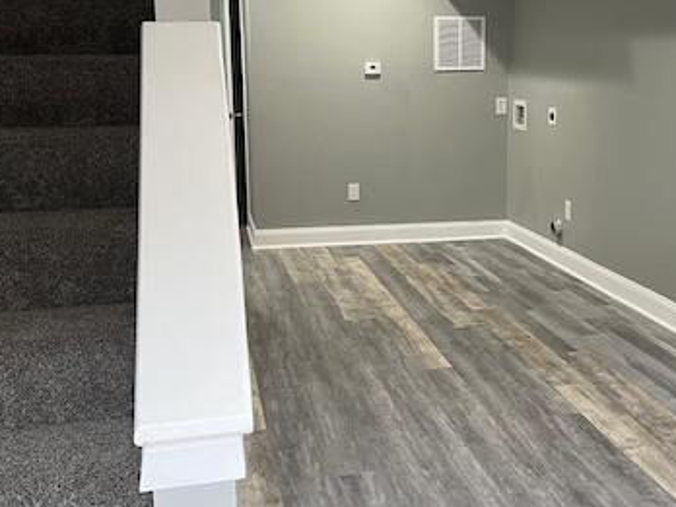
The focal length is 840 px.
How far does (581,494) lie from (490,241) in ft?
11.8

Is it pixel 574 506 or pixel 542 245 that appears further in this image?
pixel 542 245

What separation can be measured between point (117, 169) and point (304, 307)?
249 centimetres

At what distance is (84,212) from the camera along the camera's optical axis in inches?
89.7

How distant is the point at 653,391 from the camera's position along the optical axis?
11.4ft

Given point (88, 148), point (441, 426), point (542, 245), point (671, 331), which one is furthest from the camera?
point (542, 245)

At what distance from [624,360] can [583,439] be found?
2.82 feet

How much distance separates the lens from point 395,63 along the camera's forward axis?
19.5 ft

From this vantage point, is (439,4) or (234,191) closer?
(234,191)

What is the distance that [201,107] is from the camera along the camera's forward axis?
4.93 feet

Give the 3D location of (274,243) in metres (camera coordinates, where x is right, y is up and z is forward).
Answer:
(-0.45, 0.08, 6.12)

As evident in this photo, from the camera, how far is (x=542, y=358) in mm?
3895

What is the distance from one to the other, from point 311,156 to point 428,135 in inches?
34.6

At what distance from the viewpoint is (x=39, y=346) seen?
1.89m

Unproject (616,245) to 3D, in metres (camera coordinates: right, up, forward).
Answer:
(1.61, 0.04, 4.70)

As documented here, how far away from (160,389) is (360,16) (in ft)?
16.5

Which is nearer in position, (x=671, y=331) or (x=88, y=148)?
(x=88, y=148)

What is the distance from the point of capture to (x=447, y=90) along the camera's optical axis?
19.8 feet

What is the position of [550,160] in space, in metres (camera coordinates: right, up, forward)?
(1.43, 0.63, 5.50)

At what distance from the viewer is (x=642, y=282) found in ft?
14.6

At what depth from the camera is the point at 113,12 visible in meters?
2.67

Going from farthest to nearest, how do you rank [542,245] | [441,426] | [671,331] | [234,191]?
[542,245], [671,331], [441,426], [234,191]

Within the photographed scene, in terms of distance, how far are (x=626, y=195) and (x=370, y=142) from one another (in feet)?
6.86
